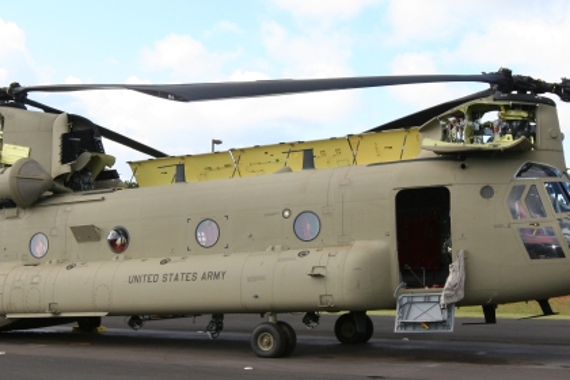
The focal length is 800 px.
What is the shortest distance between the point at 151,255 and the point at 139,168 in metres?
2.79

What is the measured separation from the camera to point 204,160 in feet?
59.5

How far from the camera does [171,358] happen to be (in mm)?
15179

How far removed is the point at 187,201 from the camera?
17.1 meters

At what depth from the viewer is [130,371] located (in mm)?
13473

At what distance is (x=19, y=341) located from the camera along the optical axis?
1901cm

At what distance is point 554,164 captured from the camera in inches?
578

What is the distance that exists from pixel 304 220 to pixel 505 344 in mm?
5633

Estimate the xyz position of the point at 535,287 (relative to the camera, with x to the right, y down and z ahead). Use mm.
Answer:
(4356, 1693, 14041)

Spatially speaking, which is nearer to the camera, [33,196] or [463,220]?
[463,220]

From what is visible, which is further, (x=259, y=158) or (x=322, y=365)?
(x=259, y=158)

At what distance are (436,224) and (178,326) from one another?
382 inches

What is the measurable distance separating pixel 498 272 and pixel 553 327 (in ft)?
26.5

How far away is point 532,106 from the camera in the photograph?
48.3 ft

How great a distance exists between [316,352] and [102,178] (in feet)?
25.7

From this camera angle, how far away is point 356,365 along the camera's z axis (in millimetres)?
14037

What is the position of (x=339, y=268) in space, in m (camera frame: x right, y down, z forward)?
(0.99, 1.41, 14.49)

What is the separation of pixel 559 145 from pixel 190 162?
26.1 ft

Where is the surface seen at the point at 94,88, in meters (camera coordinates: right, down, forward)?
(-3.85, -2.04, 16.13)

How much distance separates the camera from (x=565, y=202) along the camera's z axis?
1421cm

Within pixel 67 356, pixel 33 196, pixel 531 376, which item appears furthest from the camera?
pixel 33 196

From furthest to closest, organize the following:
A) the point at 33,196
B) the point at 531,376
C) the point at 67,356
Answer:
the point at 33,196, the point at 67,356, the point at 531,376

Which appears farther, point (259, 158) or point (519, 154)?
point (259, 158)
